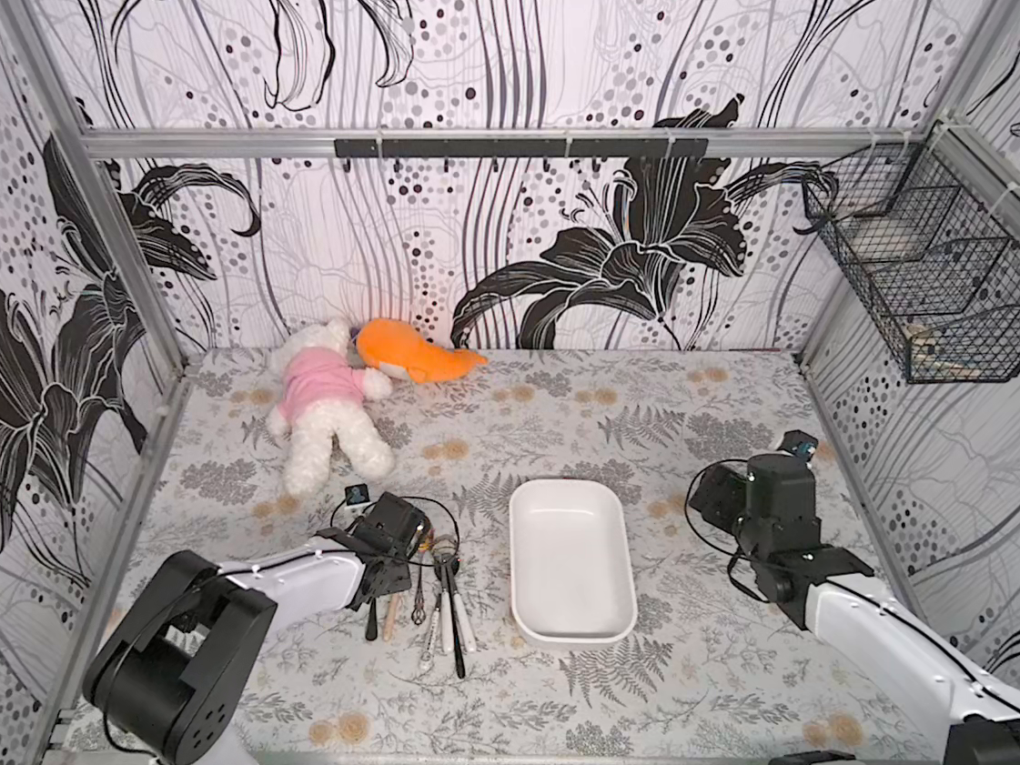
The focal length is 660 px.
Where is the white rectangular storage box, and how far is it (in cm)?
(570, 578), 94.4 cm
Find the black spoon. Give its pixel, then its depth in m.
(452, 632), 0.900 m
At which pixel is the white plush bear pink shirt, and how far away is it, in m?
(322, 398), 1.049 m
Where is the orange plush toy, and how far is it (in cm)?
(391, 344), 116.9 cm
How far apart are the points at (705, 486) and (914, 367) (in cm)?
27.2
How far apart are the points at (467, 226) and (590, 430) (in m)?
0.398
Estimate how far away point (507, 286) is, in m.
1.163
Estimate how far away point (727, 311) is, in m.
1.214
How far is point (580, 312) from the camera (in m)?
1.206
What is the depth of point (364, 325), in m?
1.213
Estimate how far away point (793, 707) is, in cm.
84.0
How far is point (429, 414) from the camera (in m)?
1.154
